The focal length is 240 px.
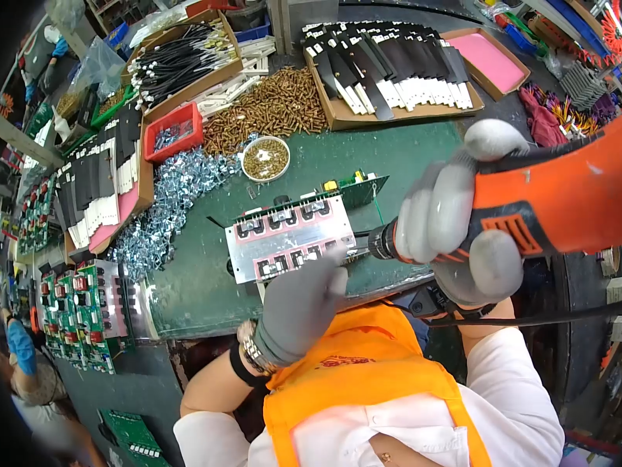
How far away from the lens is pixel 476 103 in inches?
17.70

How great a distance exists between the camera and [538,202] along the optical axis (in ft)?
0.197

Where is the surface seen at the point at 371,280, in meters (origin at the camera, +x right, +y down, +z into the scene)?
(0.108, 0.085, 0.420)

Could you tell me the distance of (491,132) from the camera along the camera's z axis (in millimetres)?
69

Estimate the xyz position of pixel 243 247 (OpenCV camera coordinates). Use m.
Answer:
(-0.092, 0.020, 0.318)

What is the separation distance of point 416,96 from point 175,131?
0.582 metres

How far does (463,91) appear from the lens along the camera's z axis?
45.7cm

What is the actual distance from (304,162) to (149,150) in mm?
361

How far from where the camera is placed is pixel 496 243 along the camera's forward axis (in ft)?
0.235

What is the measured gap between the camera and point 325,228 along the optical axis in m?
0.319

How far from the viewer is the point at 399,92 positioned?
0.462 m

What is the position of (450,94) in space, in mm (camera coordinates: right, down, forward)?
(352, -359, 462)

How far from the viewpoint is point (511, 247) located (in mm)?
71

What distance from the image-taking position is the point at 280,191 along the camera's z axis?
17.88 inches

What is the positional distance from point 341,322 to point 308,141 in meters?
0.377

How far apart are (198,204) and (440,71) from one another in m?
0.662

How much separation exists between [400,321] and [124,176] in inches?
28.44
